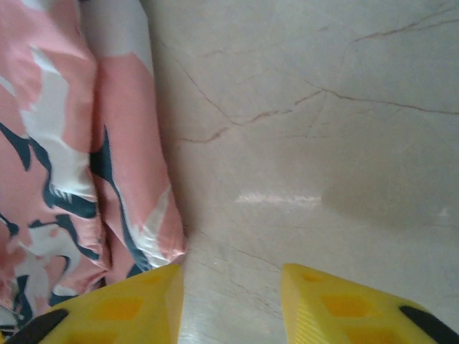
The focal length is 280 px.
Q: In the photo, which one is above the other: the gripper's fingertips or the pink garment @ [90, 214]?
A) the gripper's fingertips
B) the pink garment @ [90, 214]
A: B
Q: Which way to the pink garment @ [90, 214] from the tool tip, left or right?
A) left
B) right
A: A
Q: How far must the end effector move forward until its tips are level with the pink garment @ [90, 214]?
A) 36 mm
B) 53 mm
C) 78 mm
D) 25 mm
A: B
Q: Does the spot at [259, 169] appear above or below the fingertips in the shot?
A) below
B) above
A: B
